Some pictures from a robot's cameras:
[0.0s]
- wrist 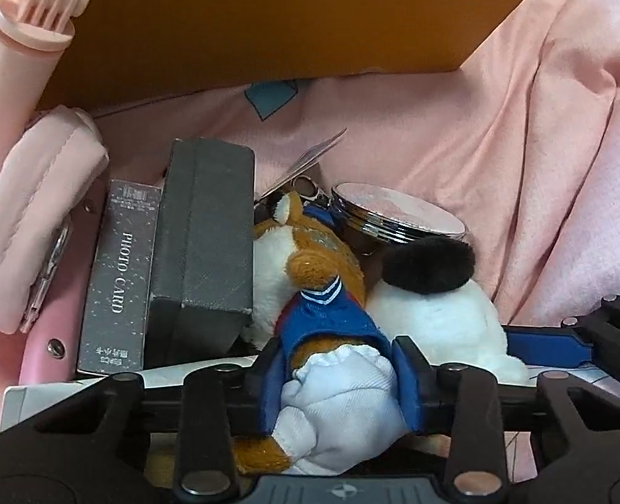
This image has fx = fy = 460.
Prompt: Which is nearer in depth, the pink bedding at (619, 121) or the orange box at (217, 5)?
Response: The orange box.

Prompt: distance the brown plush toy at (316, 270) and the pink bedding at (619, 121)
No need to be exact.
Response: ~23 cm.

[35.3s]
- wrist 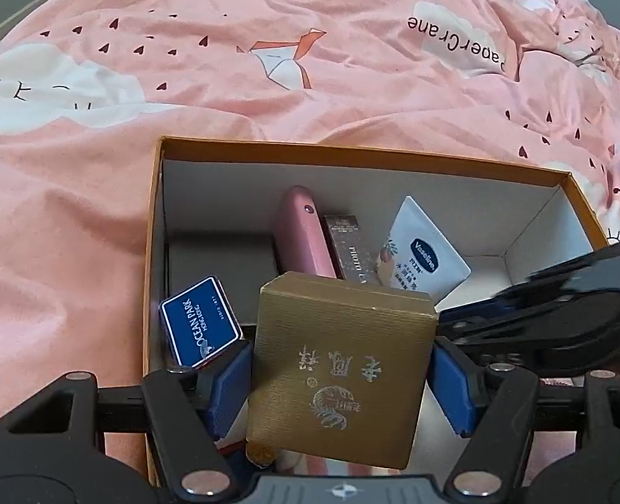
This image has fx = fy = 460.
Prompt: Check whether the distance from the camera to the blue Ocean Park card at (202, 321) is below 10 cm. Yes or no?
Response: No.

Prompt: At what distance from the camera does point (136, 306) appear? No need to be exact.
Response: ~25 cm.

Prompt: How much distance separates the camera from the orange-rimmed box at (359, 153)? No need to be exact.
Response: ~27 cm.

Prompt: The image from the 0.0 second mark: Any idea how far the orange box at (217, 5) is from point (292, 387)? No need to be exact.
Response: ~14 cm.

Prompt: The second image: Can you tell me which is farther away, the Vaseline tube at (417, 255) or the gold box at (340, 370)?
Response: The Vaseline tube.

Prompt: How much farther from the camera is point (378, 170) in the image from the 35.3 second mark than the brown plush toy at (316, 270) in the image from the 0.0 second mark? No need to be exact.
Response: 13 cm.

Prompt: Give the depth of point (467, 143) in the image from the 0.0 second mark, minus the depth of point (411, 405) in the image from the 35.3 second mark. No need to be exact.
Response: 11 cm.

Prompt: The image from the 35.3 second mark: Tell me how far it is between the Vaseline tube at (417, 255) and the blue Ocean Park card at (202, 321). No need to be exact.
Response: ~12 cm.

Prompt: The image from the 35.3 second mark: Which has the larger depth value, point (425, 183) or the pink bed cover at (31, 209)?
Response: Point (425, 183).

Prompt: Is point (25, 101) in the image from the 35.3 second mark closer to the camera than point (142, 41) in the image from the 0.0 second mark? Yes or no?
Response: No.

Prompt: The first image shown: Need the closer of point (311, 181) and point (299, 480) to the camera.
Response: Point (299, 480).

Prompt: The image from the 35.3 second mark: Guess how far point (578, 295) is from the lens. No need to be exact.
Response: ~19 cm.

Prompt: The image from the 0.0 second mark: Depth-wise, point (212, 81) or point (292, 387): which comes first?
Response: Point (292, 387).

